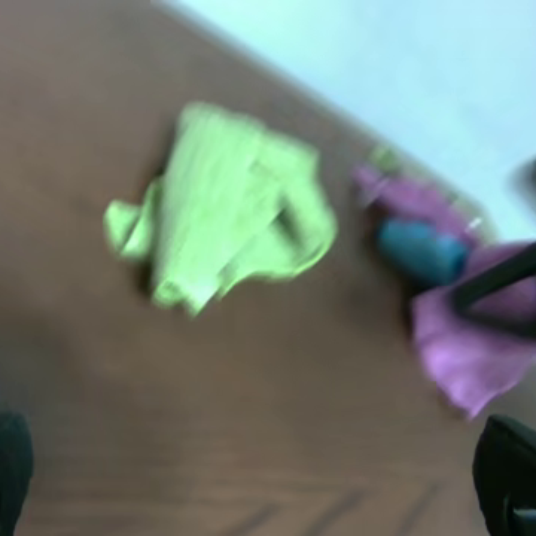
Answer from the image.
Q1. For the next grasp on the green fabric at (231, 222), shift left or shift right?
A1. Left, that's it.

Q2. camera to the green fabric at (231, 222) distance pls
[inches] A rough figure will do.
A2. About 12in.

